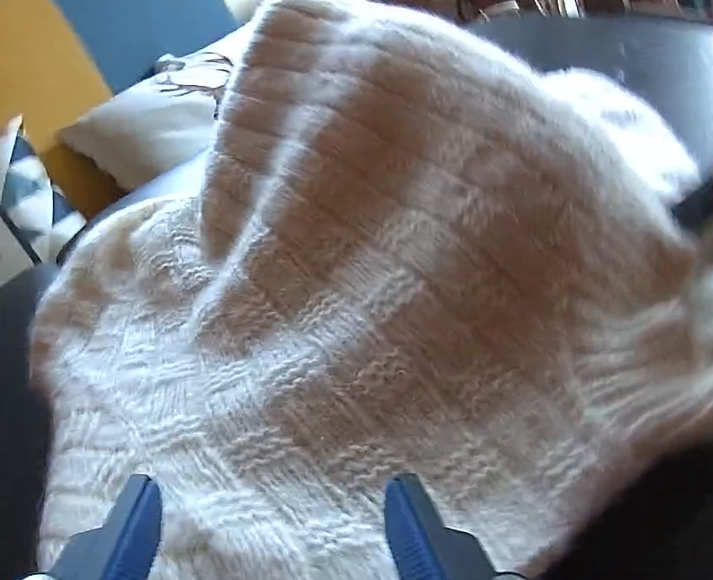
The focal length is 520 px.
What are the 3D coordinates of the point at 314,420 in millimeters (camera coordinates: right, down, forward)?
(-12, 39, 153)

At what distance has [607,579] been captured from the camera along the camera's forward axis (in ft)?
0.429

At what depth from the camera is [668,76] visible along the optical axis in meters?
0.471

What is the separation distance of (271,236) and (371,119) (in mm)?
54

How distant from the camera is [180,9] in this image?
983mm

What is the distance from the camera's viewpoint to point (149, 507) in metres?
0.096

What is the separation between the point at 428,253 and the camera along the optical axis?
0.516 feet

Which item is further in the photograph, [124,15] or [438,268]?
[124,15]

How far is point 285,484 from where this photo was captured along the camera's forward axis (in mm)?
144

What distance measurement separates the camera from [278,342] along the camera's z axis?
0.556 feet

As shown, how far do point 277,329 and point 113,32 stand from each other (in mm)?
999

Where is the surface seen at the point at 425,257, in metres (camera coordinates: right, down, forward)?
(0.021, -0.010, 0.158)

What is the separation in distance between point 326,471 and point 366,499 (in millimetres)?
15

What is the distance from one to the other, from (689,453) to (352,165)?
16.2 cm

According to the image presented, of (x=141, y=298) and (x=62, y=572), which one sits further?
(x=141, y=298)

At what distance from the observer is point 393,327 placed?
156 mm

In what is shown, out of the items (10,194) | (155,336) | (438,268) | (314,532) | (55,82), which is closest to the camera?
(314,532)

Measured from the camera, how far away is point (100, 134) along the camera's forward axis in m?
0.785

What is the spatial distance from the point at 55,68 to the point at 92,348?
87.5 cm

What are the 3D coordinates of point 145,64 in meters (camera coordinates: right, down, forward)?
(-0.410, -0.476, 0.925)

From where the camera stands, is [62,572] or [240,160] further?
[240,160]

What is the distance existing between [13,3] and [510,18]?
0.928 metres

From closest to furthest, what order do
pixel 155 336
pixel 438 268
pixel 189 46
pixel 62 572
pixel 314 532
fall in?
pixel 62 572 < pixel 314 532 < pixel 438 268 < pixel 155 336 < pixel 189 46
